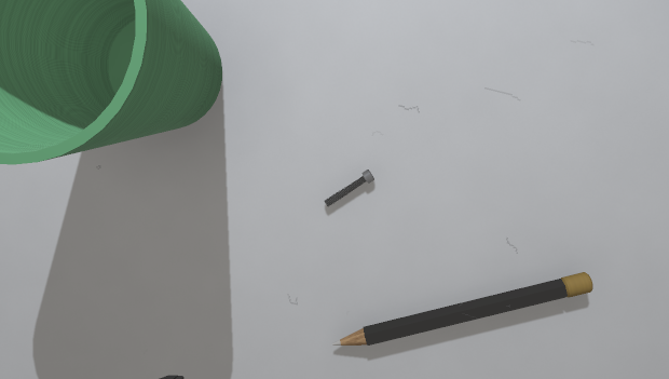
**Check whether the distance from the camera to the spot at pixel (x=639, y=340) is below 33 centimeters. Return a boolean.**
True

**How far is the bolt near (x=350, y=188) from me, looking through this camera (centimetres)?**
Roughly 23.9 centimeters from the viewpoint.

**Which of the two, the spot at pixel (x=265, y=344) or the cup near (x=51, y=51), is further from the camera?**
It would be the spot at pixel (x=265, y=344).

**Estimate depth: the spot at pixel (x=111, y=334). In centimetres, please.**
Roughly 26.0 centimeters.

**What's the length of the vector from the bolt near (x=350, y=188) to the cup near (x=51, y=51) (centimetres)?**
Roughly 13.6 centimeters.

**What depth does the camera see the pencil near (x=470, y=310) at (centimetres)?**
Maybe 23.6 centimeters.

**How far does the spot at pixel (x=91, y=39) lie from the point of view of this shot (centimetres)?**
Around 22.8 centimeters.

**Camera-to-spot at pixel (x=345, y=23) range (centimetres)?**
Looks like 23.6 centimeters.

